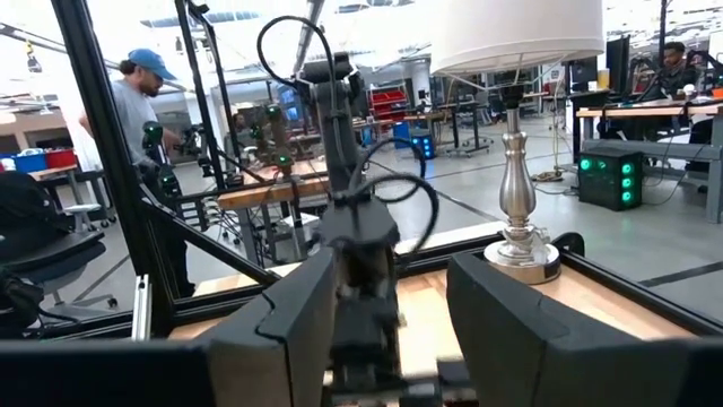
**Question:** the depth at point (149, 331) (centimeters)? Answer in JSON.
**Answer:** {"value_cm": 59.5}

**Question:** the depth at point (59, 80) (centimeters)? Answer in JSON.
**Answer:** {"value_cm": 443.9}

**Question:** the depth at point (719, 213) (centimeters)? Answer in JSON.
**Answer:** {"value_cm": 264.7}

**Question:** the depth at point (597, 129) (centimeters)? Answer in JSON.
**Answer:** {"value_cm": 358.5}

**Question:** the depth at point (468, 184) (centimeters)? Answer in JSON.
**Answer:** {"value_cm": 455.1}

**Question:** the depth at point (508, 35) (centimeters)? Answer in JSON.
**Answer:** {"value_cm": 50.5}

